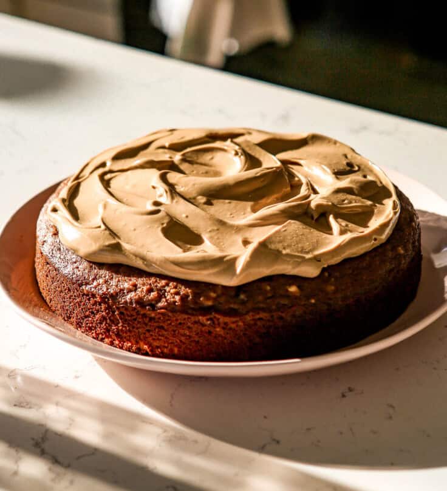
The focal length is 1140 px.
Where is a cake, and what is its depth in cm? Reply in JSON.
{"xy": [229, 246], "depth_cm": 61.4}
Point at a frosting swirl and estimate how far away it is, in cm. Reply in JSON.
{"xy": [225, 206], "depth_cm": 65.5}
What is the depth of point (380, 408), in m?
0.603
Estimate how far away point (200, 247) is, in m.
0.616
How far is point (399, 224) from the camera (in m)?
0.654
